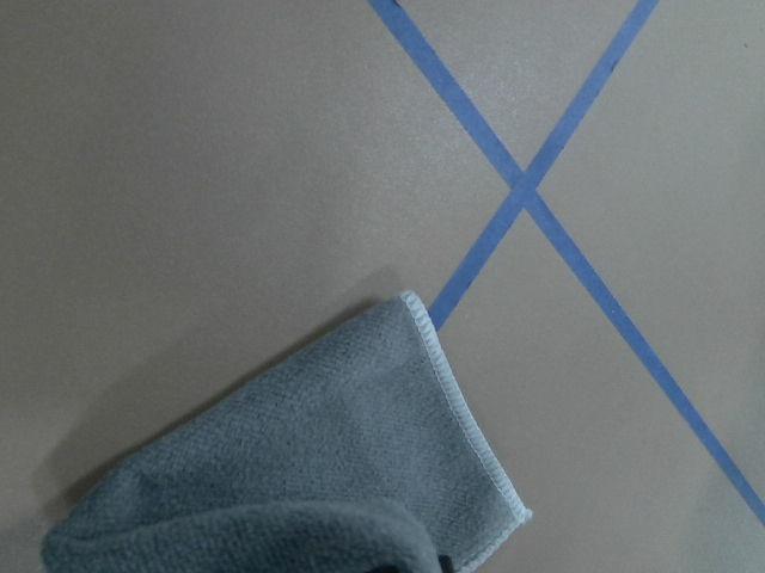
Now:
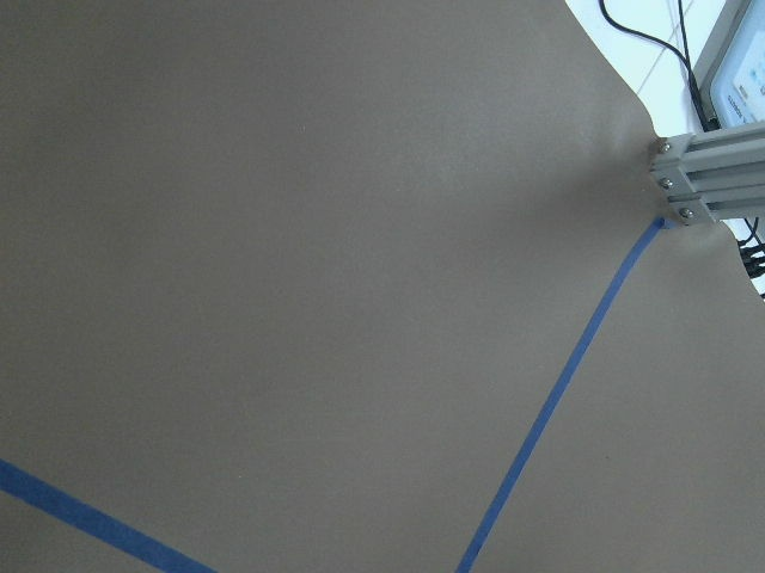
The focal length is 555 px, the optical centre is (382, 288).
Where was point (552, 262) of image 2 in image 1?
out of view
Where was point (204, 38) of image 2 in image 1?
out of view
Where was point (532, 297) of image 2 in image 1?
out of view
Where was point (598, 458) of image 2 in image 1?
[740, 38]
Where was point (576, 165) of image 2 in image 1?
out of view
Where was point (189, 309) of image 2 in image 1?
out of view
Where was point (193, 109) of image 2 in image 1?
out of view
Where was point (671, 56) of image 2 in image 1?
out of view
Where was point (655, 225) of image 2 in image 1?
out of view
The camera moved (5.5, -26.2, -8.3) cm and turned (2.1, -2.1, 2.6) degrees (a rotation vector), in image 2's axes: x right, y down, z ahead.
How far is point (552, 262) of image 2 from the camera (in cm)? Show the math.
In image 1: out of view, so can't triangulate
Depth ≈ 36.9 cm
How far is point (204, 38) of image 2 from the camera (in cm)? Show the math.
In image 1: out of view, so can't triangulate
Depth ≈ 25.9 cm
